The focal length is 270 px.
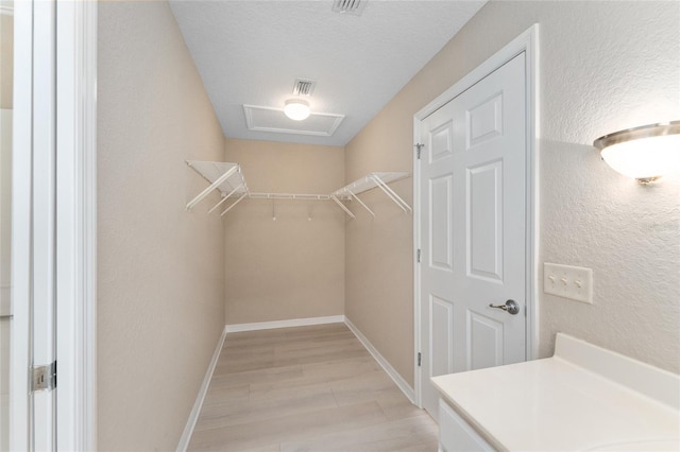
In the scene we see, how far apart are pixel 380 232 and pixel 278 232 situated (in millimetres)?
1602

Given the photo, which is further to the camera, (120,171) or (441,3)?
(441,3)

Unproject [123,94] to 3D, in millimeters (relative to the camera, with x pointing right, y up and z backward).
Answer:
(-762, 462, -969)

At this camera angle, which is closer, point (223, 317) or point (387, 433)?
point (387, 433)

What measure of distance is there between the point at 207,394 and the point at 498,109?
112 inches

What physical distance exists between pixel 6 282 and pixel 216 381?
2151mm

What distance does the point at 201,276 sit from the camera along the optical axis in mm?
2178

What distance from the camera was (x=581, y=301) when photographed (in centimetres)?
101

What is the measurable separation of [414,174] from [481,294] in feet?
3.23

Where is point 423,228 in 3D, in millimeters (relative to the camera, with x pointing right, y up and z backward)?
(607, -19, -2002)

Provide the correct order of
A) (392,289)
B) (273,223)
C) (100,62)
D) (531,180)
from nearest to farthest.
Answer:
(100,62) → (531,180) → (392,289) → (273,223)

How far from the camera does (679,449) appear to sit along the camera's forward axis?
674 mm

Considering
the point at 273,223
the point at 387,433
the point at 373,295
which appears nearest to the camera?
the point at 387,433

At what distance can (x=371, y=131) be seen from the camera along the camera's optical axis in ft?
9.80

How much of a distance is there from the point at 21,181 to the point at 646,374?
5.90 ft

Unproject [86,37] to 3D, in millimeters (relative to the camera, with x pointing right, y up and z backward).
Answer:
(-689, 513, -748)

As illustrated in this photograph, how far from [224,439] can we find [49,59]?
2.09 meters

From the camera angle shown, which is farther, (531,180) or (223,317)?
(223,317)

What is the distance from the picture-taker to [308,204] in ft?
12.7

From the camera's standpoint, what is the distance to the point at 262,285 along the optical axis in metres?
3.71

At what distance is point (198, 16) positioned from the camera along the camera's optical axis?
1.52m

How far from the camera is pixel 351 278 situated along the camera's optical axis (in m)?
3.70

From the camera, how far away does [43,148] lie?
692 millimetres
